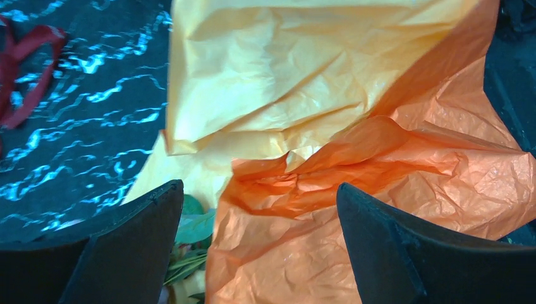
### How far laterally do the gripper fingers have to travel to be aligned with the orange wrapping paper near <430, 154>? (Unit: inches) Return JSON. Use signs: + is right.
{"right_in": 6.4}

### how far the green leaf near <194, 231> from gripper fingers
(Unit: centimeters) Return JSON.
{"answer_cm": 17.8}

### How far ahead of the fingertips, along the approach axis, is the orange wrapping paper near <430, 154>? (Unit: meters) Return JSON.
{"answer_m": 0.084}

